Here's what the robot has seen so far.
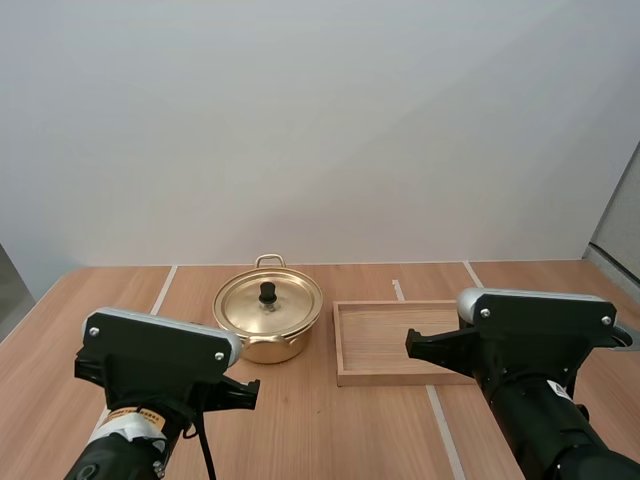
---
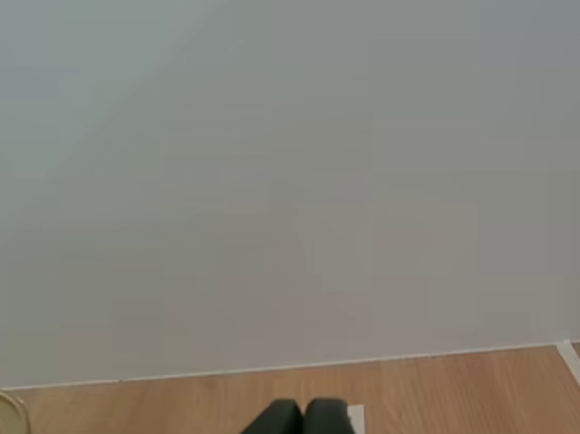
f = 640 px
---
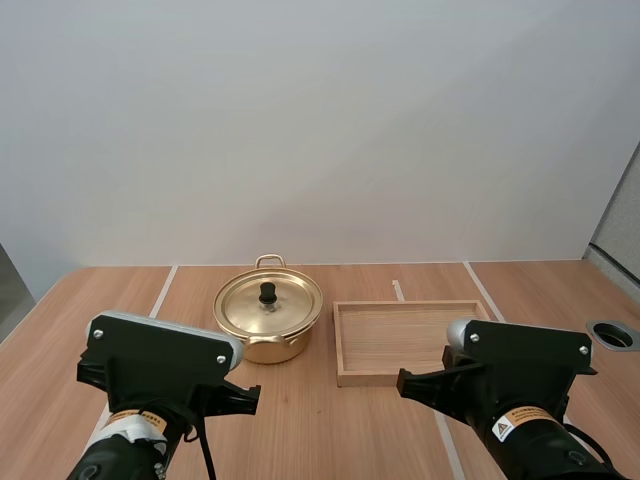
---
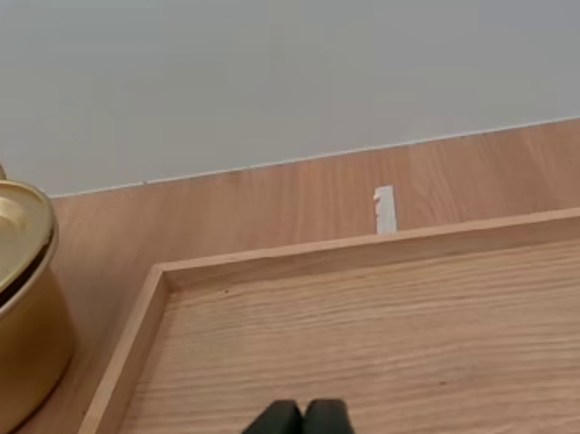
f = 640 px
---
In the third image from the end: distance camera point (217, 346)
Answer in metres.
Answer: 0.500 m
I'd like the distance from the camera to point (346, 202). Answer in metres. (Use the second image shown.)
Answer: 0.449 m
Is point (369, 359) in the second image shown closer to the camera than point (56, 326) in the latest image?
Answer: No
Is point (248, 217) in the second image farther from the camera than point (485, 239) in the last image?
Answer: Yes
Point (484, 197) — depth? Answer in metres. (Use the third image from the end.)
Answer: 0.438 m
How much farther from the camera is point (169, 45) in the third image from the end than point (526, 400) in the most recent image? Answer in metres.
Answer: 0.176 m
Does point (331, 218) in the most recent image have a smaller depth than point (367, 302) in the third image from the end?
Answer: Yes
